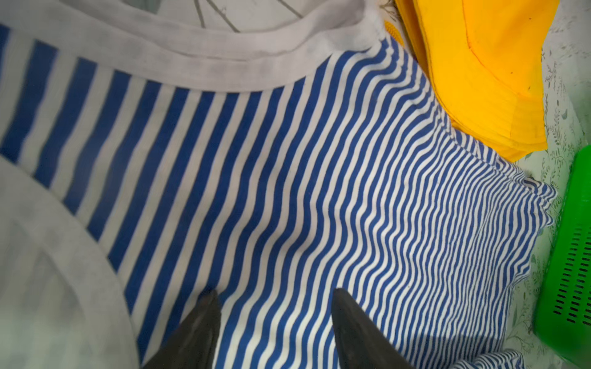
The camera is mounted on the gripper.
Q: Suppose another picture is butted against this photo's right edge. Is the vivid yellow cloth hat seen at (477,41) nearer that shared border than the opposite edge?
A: Yes.
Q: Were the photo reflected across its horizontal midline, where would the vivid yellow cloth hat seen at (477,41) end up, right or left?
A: Right.
